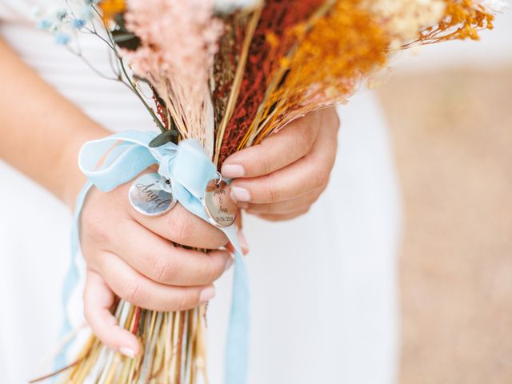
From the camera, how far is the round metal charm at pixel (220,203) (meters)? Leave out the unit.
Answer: 0.408
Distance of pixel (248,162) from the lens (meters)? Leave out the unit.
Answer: 0.399
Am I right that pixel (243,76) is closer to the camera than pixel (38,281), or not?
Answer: yep
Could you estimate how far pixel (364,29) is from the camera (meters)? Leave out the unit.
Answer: 0.323
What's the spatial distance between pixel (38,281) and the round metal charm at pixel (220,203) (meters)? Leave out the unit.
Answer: 0.164
